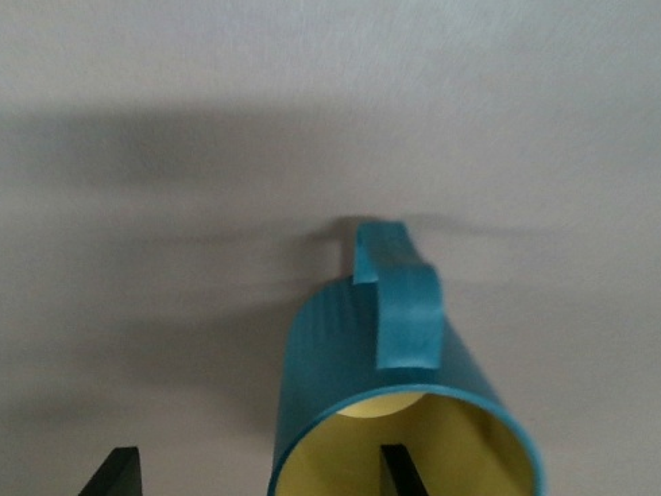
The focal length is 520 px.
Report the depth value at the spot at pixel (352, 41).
It's roughly 19.6 centimetres from the lens.
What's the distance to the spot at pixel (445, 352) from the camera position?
Its depth is about 16.3 centimetres.
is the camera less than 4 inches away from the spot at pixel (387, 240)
nope
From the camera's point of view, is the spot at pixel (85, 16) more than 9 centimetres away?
yep
